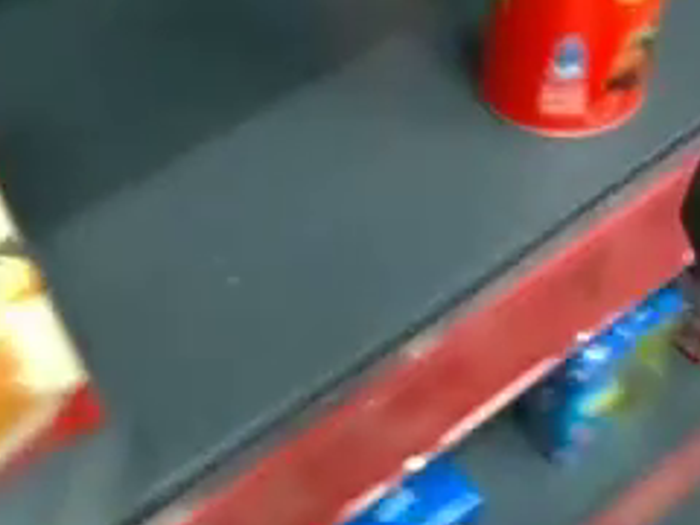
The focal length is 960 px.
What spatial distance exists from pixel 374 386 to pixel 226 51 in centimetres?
18.2

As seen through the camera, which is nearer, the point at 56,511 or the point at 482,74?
the point at 56,511

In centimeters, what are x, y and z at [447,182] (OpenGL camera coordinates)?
(3.7, 3.1, -37.4)

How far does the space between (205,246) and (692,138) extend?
0.202m

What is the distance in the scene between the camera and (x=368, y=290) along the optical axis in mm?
339

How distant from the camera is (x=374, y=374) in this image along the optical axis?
0.322 meters

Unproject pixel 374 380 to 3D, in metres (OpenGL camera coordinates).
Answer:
(0.007, -0.039, -0.321)

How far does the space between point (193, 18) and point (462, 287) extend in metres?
0.187

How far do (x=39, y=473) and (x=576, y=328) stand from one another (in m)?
0.205

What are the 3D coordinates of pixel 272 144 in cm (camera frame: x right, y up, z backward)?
(-3.2, 4.9, -38.6)

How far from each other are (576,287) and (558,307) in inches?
0.42

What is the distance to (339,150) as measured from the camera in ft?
1.259

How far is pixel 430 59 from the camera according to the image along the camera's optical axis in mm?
421

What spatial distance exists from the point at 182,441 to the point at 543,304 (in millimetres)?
143

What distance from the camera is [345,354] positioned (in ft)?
1.063

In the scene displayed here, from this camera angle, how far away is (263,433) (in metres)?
0.303

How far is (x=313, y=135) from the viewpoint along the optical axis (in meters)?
0.389

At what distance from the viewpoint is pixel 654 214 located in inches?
15.02

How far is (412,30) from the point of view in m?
0.434
